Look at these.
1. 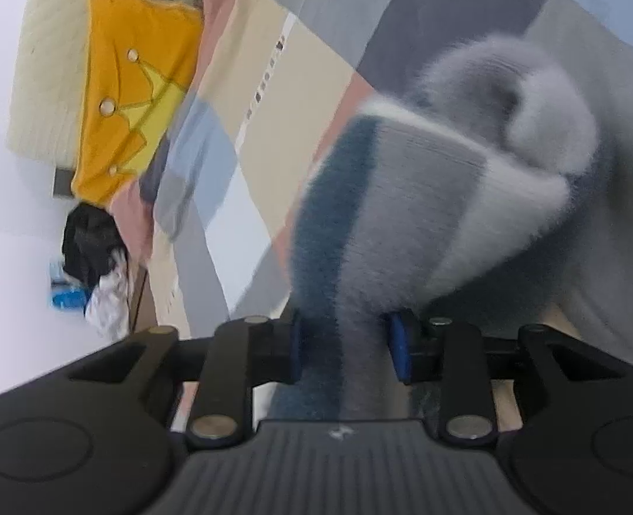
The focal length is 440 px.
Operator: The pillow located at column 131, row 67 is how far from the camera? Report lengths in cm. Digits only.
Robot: 95.4
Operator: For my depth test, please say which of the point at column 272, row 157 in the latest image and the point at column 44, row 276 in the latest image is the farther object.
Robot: point at column 44, row 276 in the latest image
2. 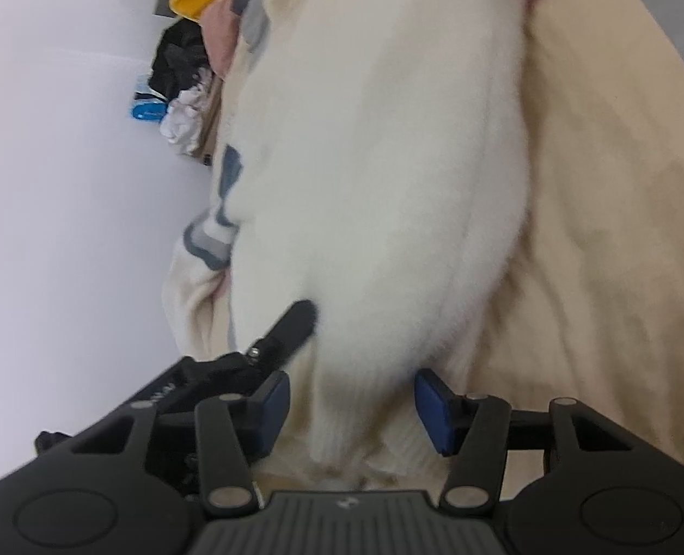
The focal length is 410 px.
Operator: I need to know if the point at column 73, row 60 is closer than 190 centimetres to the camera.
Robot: yes
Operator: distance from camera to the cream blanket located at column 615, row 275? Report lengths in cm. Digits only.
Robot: 10.1
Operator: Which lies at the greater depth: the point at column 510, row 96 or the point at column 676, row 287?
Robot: point at column 510, row 96
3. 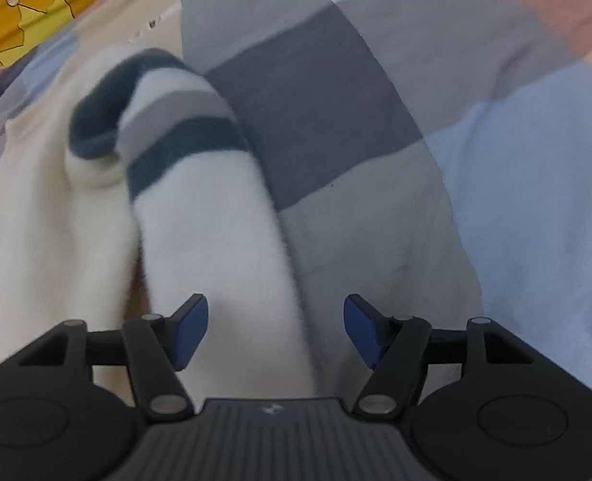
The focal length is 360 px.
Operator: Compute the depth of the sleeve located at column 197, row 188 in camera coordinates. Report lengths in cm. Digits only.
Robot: 18.9
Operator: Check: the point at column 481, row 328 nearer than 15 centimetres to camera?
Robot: yes
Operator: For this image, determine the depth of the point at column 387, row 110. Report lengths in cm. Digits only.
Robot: 20.3
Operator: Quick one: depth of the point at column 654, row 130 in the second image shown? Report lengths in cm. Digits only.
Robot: 8.5
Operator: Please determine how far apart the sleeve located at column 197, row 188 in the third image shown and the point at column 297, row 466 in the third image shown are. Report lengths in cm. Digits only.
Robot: 16.5
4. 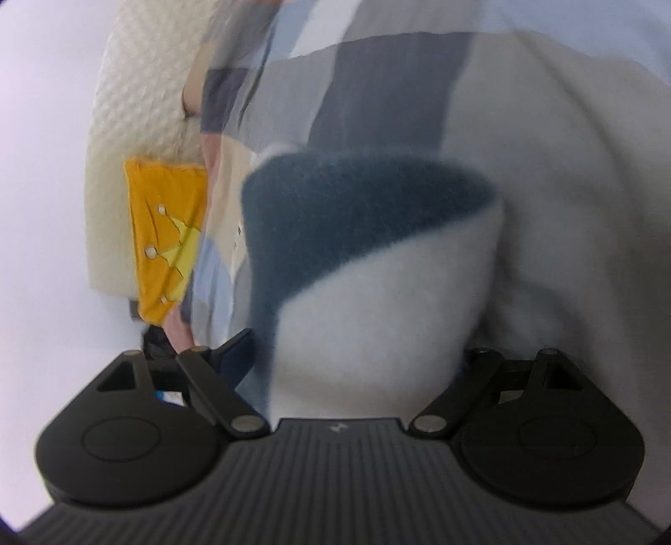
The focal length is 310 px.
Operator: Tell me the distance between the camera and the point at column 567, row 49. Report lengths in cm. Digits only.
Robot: 7.7
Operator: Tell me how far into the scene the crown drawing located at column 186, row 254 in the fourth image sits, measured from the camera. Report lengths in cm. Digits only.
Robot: 91.5
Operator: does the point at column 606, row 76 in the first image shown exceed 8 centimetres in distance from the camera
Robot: yes
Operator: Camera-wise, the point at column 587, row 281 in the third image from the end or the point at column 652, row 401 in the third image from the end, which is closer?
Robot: point at column 652, row 401 in the third image from the end
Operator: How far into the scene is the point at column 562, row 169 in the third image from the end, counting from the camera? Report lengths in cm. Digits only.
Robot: 11.9
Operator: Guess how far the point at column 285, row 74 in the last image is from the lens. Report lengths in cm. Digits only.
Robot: 39.3
